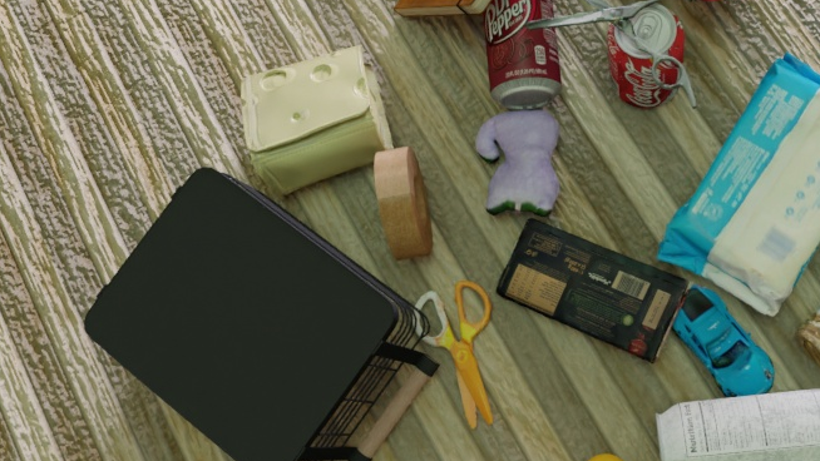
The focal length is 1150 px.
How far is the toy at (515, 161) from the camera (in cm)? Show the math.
Edge pixels: (517, 110), (517, 211)
Actual size across the view ≈ 8.9 cm
Size in pixels = 211 - 110 = 101 px
Depth = focal length * actual size / size in pixels = 1150 * 8.9 / 101 = 101.3 cm
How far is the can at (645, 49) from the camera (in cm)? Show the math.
Edge pixels: (650, 5), (650, 108)
Actual size across the view ≈ 8.8 cm
Size in pixels = 108 - 5 = 103 px
Depth = focal length * actual size / size in pixels = 1150 * 8.8 / 103 = 98.3 cm
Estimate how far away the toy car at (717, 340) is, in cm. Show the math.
Edge pixels: (688, 289), (768, 391)
Actual size across the view ≈ 10.6 cm
Size in pixels = sqrt((768 - 688)^2 + (391 - 289)^2) = 130 px
Depth = focal length * actual size / size in pixels = 1150 * 10.6 / 130 = 93.8 cm
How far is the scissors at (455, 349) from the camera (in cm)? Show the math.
Edge pixels: (458, 280), (491, 424)
Actual size across the view ≈ 12.4 cm
Size in pixels = sqrt((491 - 458)^2 + (424 - 280)^2) = 148 px
Depth = focal length * actual size / size in pixels = 1150 * 12.4 / 148 = 96.4 cm
